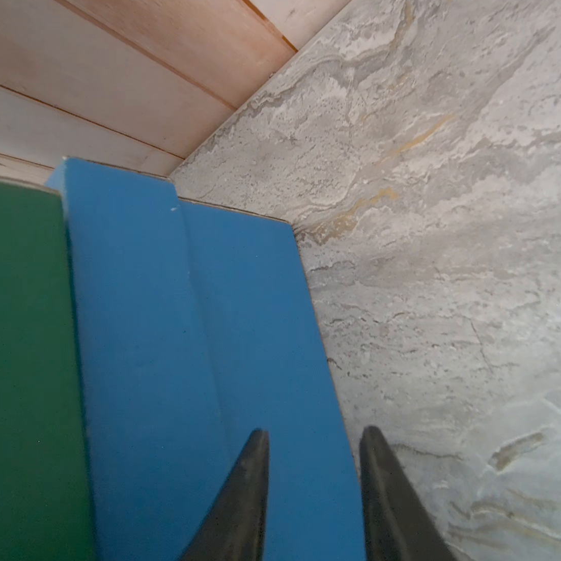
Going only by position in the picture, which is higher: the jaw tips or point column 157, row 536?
the jaw tips
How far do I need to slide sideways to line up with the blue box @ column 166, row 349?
2.0 inches left
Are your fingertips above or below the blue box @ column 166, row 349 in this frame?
below
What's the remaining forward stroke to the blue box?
roughly 1.0 inches
